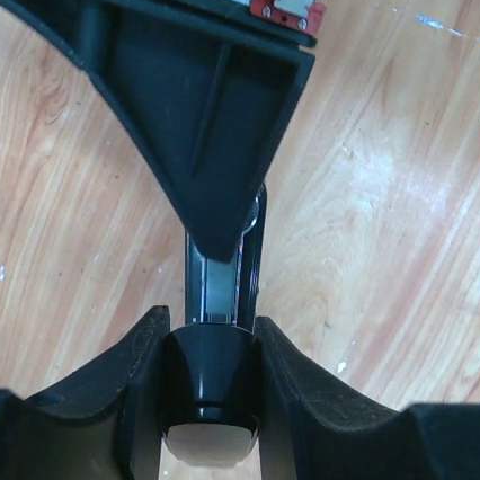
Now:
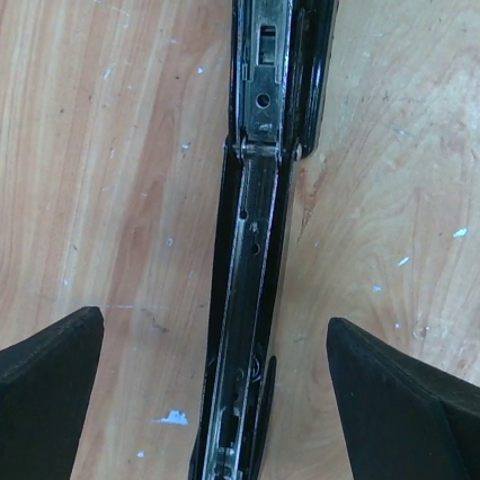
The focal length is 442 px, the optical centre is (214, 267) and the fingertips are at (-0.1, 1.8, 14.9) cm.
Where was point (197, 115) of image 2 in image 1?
[155, 298]
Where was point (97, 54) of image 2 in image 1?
[91, 243]
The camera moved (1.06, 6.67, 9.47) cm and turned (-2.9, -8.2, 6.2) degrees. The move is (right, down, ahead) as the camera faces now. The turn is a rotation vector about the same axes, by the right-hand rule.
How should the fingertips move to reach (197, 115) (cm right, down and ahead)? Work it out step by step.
Same point in image 1: (155, 298)
Lens distortion: small
With the camera's turn undone = (155, 298) rotated by (2.9, 8.2, -6.2) degrees = (221, 278)
Shift in y = 278 - 115 = 163 px
Pixels from centre = 278 - 267 = 11 px
Depth = (focal length · move down - pixels from centre · move ahead) / shift = (442 · 6.67 - 11 · 9.47) / 163 = (2948.14 - 104.17) / 163 = 2843.97 / 163 = 17.4 cm
Right of the camera = (x - centre x) · depth / focal length = (197 - 214) · 17.4 / 442 = -0.7 cm
Down from the camera = (y - centre y) · depth / focal length = (115 - 267) · 17.4 / 442 = -6.0 cm
From the fingertips = (right, down, depth) - fingertips = (-0.7, -6.0, 17.4) - (-0.1, 1.8, 14.9) = (-0.6, -7.8, 2.5) cm
Is that point where the fingertips would close? no
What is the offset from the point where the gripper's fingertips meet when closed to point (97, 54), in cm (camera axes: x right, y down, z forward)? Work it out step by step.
Same point in image 1: (91, 243)
Lens distortion: small
With the camera's turn undone = (91, 243) rotated by (2.9, 8.2, -6.2) degrees = (154, 231)
Shift in y = 231 - 54 = 177 px
Pixels from centre = 231 - 267 = -36 px
Depth = (focal length · move down - pixels from centre · move ahead) / shift = (442 · 6.67 - (-36) · 9.47) / 177 = (2948.14 - (-340.92)) / 177 = 3289.06 / 177 = 18.6 cm
Right of the camera ≈ -5.0 cm
Down from the camera ≈ -9.1 cm
From the fingertips = (right, down, depth) - fingertips = (-5.0, -9.1, 18.6) - (-0.1, 1.8, 14.9) = (-4.9, -10.9, 3.7) cm
Is that point where the fingertips would close? no
